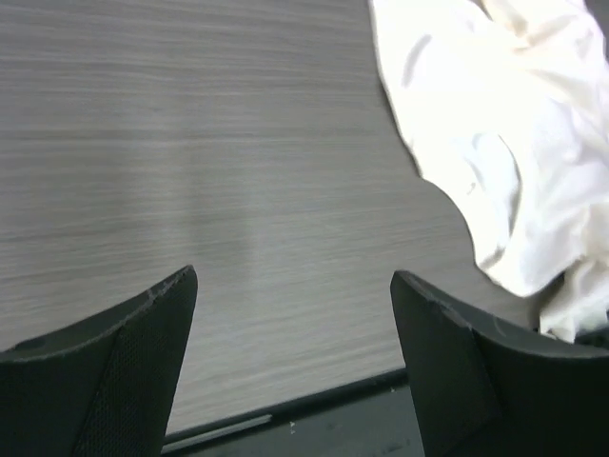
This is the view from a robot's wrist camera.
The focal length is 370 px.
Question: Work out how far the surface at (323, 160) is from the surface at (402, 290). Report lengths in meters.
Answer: That's roughly 0.21 meters.

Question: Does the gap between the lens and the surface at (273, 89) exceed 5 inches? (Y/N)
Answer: Y.

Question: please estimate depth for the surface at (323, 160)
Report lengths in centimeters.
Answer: The camera is 32 centimeters from the surface at (323, 160).

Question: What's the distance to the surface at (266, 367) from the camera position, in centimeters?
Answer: Close to 31 centimeters.

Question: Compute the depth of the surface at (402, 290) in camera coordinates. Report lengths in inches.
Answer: It's roughly 5 inches from the lens.

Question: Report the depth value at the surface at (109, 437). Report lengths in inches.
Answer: 3 inches from the camera.

